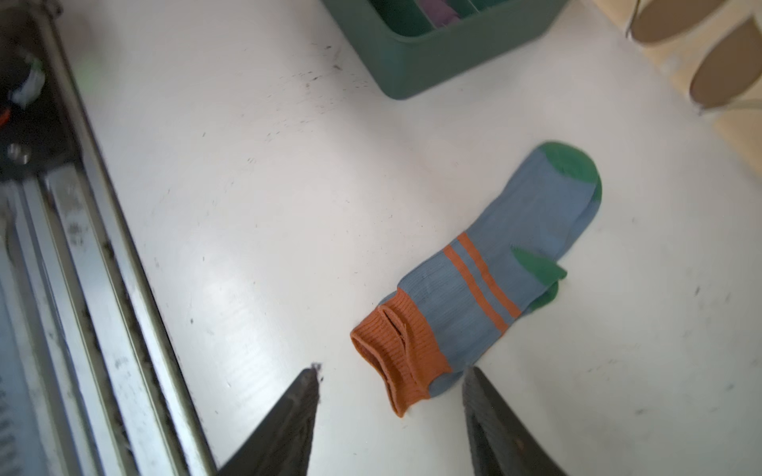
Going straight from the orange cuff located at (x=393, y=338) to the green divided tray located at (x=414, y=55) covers 25.5 centimetres.
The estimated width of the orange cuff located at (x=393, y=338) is 5.9 centimetres.
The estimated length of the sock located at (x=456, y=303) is 31.1 centimetres.
